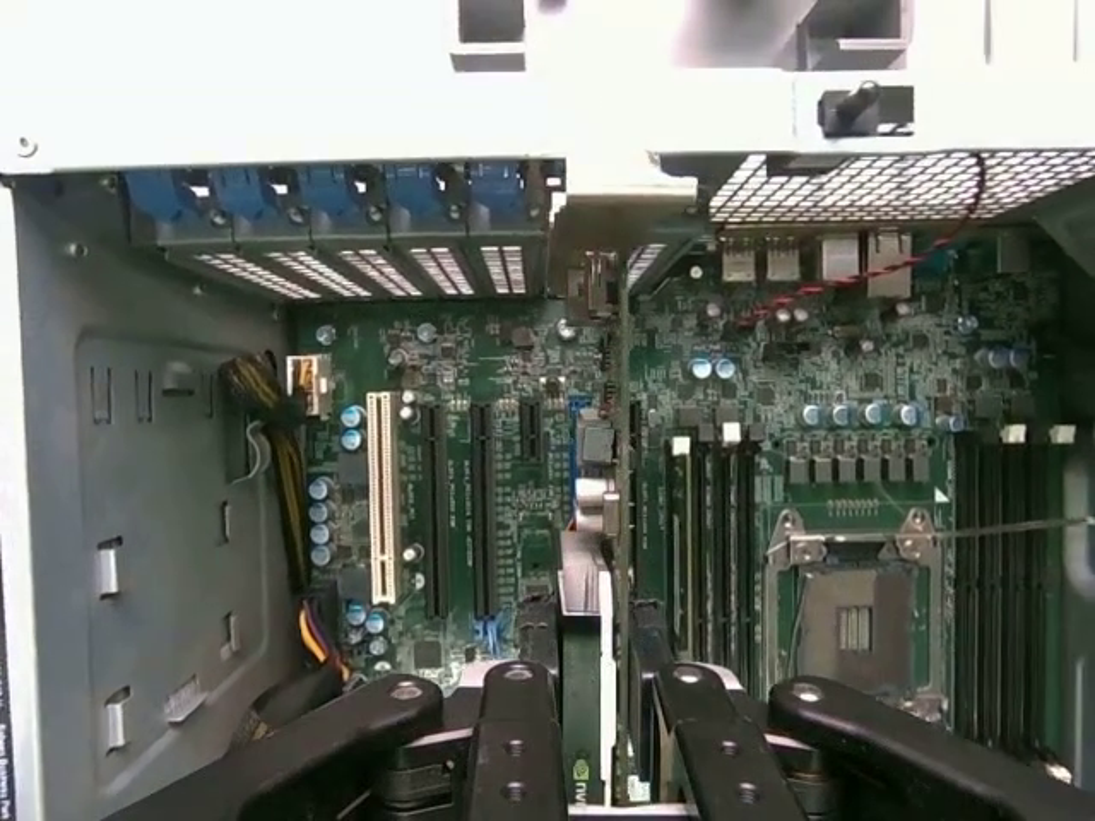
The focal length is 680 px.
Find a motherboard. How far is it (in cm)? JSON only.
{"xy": [839, 445], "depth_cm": 28.4}
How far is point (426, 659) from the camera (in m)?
0.284
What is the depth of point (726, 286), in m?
0.280
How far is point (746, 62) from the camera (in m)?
0.294
